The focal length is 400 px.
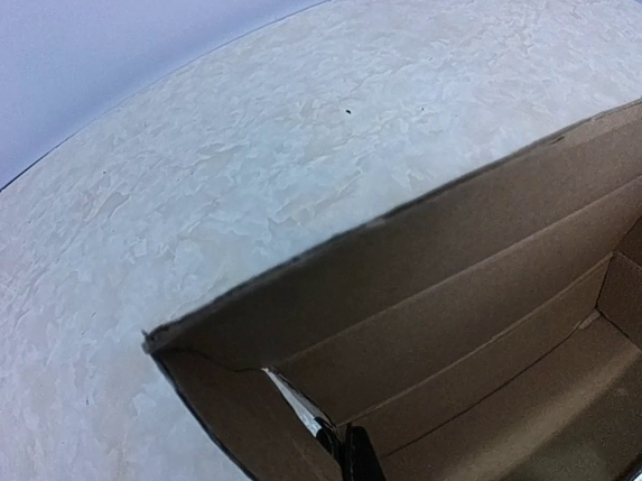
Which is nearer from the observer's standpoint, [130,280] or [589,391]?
[589,391]

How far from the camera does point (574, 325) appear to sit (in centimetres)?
19.2

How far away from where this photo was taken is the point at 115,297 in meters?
0.29

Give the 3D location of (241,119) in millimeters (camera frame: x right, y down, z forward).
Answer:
(-78, -118, 372)

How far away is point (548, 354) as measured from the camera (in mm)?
192

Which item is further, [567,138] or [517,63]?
[517,63]

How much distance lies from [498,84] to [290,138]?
202 mm

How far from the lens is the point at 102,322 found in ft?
0.92

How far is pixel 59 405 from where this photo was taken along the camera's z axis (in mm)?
246

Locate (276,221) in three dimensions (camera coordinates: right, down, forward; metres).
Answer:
(-0.033, -0.014, 0.293)

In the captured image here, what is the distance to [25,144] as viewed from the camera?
45.0 cm

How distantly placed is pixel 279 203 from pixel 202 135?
0.14m

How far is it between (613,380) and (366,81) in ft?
1.07

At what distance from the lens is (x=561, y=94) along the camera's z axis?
12.09 inches

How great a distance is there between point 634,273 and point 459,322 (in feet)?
0.40

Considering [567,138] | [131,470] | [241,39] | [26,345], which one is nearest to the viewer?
[567,138]

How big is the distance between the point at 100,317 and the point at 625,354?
37.3 cm

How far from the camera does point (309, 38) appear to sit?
1.426ft

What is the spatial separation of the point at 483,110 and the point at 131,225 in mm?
327

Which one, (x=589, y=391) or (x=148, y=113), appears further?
(x=148, y=113)

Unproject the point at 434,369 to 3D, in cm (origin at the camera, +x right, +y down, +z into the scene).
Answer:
(4.4, 5.1, 14.5)

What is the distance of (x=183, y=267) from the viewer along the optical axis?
0.29 meters

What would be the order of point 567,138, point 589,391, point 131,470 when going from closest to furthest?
point 567,138 < point 589,391 < point 131,470
